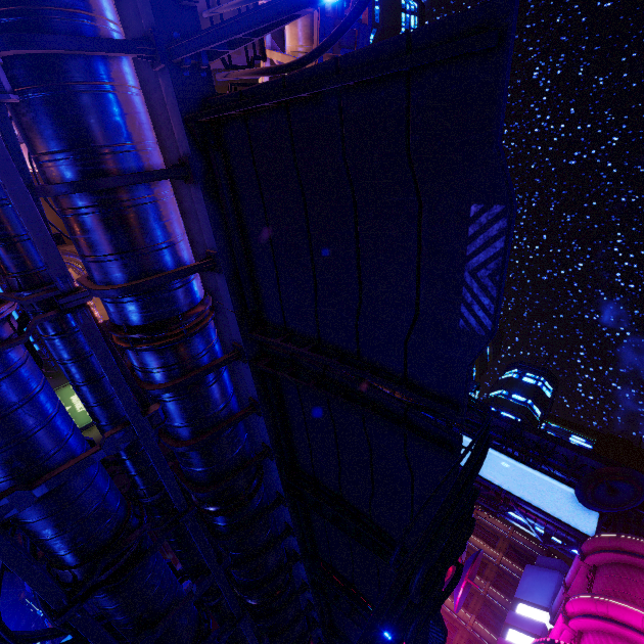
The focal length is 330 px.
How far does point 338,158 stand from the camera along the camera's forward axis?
3.87 meters

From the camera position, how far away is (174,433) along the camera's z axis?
6963 millimetres

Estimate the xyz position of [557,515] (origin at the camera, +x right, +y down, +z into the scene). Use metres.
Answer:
(20.65, 16.95, 28.71)

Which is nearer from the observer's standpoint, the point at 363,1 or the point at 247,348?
the point at 363,1

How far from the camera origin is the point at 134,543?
6.43 m

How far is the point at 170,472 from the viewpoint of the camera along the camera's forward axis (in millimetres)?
6356

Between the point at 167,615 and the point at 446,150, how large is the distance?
1038 cm

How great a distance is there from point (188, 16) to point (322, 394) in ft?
19.4

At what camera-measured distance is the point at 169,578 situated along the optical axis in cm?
780

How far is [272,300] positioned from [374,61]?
3886 mm

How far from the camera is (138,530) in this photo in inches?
250

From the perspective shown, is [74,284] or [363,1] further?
[74,284]

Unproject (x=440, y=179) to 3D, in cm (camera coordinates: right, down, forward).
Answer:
(113, -136, 312)

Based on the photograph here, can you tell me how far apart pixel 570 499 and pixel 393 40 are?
39.4 metres

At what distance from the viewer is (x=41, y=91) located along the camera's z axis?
13.3 ft

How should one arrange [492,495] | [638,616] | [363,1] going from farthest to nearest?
1. [492,495]
2. [638,616]
3. [363,1]

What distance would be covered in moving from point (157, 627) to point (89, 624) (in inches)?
73.1

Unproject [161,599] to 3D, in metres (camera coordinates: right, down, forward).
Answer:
(-3.66, 6.30, 7.46)

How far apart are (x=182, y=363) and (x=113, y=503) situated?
3.00 metres

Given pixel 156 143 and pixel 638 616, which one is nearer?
pixel 156 143

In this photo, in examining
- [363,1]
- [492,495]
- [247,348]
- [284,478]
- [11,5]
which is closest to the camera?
[363,1]

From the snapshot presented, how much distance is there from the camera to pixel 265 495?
30.6 ft

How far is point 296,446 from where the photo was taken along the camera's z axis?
26.6ft
